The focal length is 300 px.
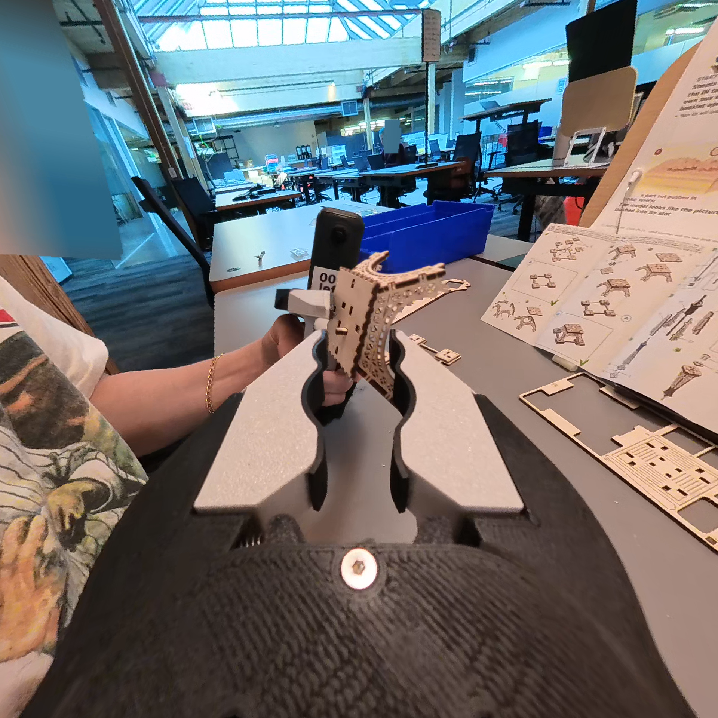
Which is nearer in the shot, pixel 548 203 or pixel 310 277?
pixel 310 277

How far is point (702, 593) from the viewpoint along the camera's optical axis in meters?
0.17

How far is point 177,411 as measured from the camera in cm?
32.2

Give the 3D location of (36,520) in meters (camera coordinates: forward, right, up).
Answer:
(0.177, -0.189, -0.095)

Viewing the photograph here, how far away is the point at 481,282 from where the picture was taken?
584 mm

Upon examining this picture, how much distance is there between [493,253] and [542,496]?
2.521 feet

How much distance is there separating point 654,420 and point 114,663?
1.255 ft

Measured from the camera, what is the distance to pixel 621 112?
1420 millimetres

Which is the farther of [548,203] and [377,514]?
[548,203]

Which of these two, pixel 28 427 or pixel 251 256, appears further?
pixel 251 256

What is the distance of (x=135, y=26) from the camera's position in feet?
13.57

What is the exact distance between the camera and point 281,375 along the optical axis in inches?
3.96

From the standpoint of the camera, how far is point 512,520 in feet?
0.20

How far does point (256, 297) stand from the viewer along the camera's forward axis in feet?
2.18

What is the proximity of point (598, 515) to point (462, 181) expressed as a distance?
4091 millimetres

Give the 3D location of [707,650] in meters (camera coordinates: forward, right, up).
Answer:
(0.155, 0.180, -0.150)

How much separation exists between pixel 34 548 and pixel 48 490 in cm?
3.9
